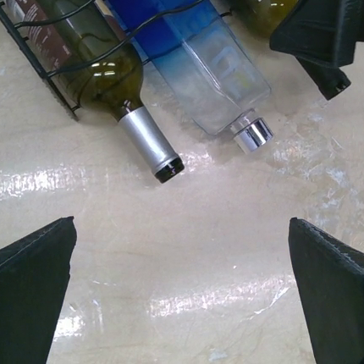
Should the end effector go left or right so it's aligned with the blue bottle near [175, 17]?
Answer: left
What is the projected distance from the fingertips to the blue bottle near [175, 17] along the approach direction? [inches]
Answer: ~9.2 inches
